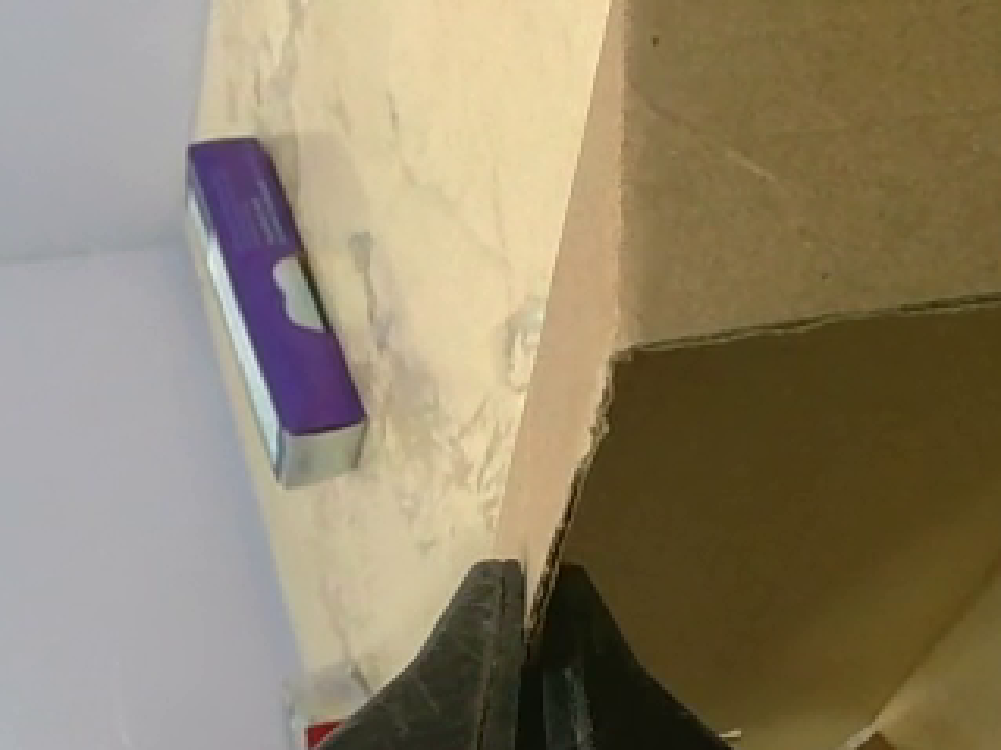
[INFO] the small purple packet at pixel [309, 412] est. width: 4.8 centimeters
